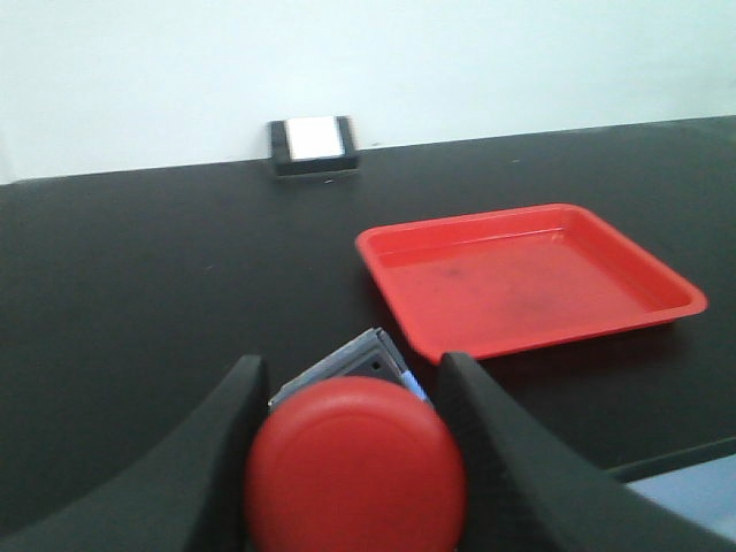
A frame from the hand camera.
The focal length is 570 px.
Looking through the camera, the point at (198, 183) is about 944 millimeters away.
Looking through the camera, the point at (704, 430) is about 495 millimeters away.
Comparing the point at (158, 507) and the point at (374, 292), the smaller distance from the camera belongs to the point at (158, 507).
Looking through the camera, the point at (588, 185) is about 936 millimeters away.
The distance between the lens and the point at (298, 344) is 591 millimeters.
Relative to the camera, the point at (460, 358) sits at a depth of 113 millimeters.
